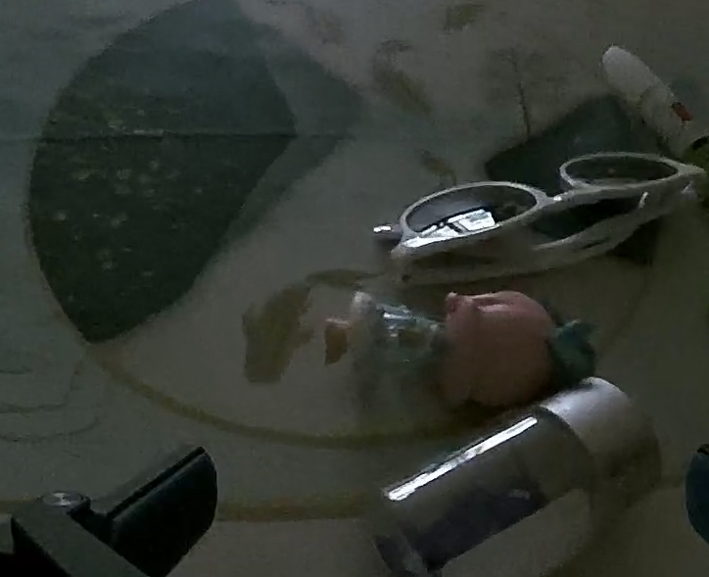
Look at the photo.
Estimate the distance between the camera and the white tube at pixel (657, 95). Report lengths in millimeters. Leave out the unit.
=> 276
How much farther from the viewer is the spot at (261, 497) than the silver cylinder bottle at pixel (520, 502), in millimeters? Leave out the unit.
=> 32
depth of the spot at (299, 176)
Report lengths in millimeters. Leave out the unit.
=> 255
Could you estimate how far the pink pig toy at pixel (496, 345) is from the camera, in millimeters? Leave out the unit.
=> 184
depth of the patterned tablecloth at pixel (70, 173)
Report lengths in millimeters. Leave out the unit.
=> 251
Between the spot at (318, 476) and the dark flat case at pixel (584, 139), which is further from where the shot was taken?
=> dark flat case at pixel (584, 139)
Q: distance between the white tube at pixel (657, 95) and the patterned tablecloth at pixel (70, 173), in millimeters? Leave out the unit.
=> 232
